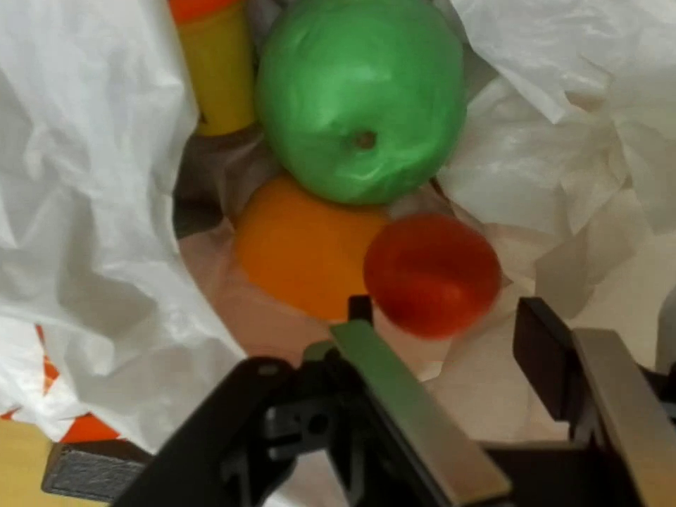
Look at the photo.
range to the orange fruit at column 308, row 247 - 0.213 m
the round red fruit at column 432, row 274 depth value - 0.162 m
the green apple at column 361, row 99 depth estimate - 0.166 m
the spot at column 258, row 168 z distance from camera - 0.240 m
the spot at column 70, row 486 observed depth - 0.346 m
the spot at column 502, row 63 z-depth - 0.186 m
